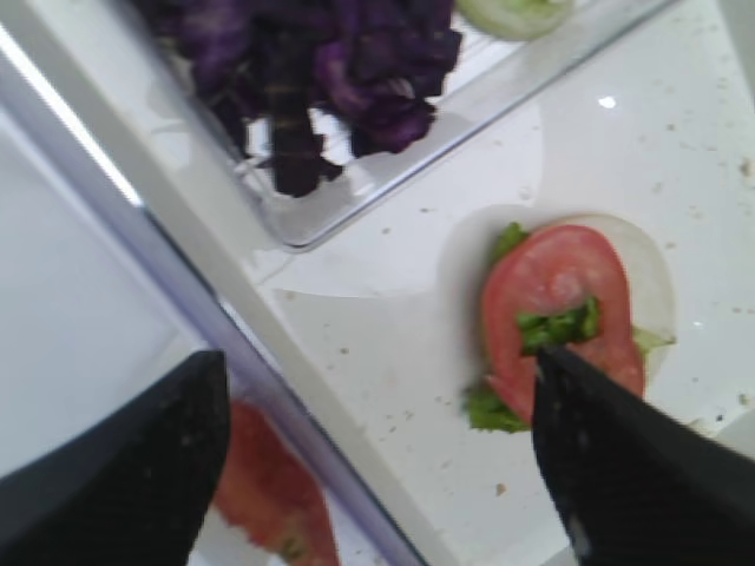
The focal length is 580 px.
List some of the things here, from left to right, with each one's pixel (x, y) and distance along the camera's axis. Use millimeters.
1. red tomato slice: [264, 491], 188 mm
2. purple cabbage: [374, 65], 189 mm
3. green lettuce piece: [484, 408], 243 mm
4. clear plastic tray: [491, 78], 227 mm
5. green lettuce piece: [513, 235], 235 mm
6. red tomato slice: [557, 269], 223 mm
7. green lettuce piece: [579, 324], 234 mm
8. green lettuce piece: [647, 341], 250 mm
9. round white bread slice: [648, 272], 252 mm

